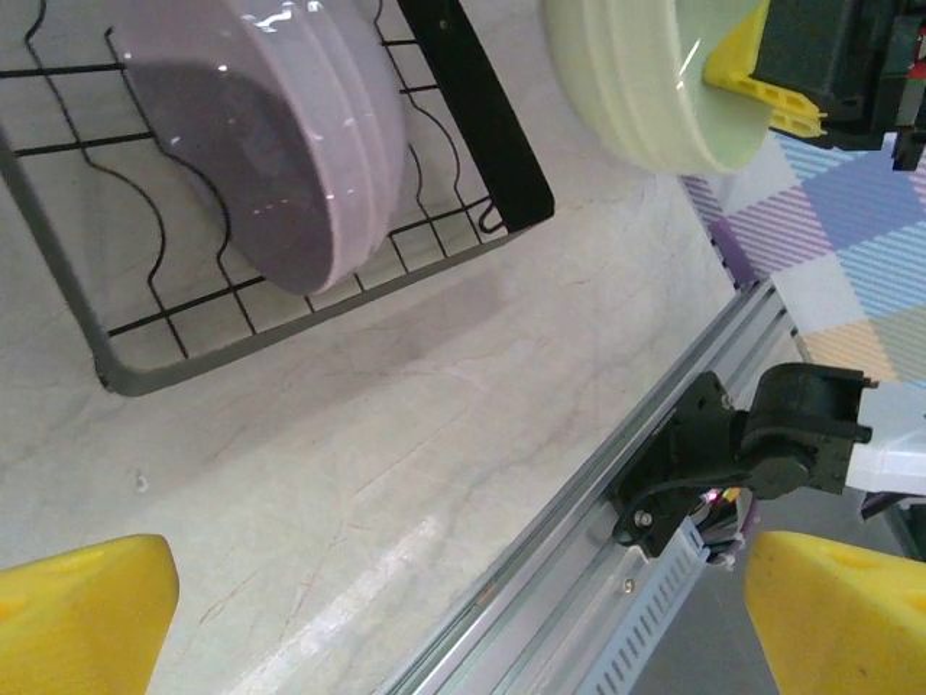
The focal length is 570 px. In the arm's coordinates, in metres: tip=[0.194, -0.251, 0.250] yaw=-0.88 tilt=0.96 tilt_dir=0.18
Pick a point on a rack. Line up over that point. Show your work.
Rack: at (165, 300)
Where the gripper would land: (181, 557)
Gap right in the image ≈ -0.027 m
Gap up in the image ≈ 0.127 m
Image right, in the arm's axes = (cos(yaw), sin(yaw)) = (cos(-0.88), sin(-0.88)) = (0.637, -0.771)
Image up, in the arm's axes = (-sin(yaw), cos(yaw)) = (0.771, 0.637)
Move = gap right * image right + gap up * image up = -0.027 * (0.637, -0.771) + 0.127 * (0.771, 0.637) = (0.081, 0.102) m
Target = tip + move = (0.194, -0.251) + (0.081, 0.102) = (0.275, -0.149) m
Length of the move = sqrt(0.081^2 + 0.102^2) = 0.130 m
Lined up before the move (within 0.02 m)? 0.130 >= 0.02, so no
